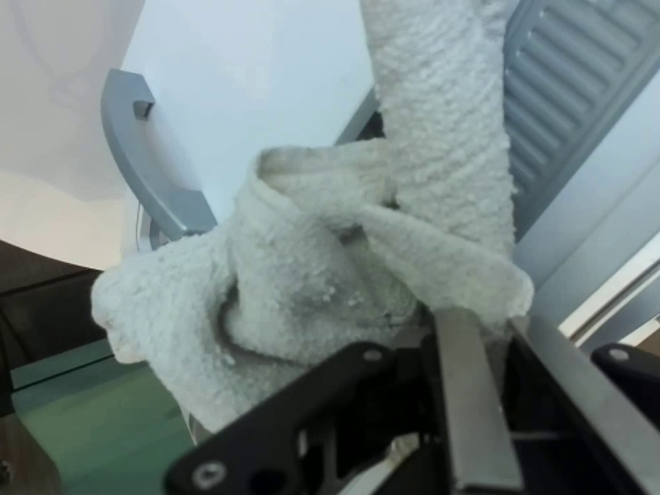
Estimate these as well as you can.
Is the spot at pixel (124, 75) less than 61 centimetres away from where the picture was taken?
yes
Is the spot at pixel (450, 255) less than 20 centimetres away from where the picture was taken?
yes
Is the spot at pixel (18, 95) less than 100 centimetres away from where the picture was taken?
yes
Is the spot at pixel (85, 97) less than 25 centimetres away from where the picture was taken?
no
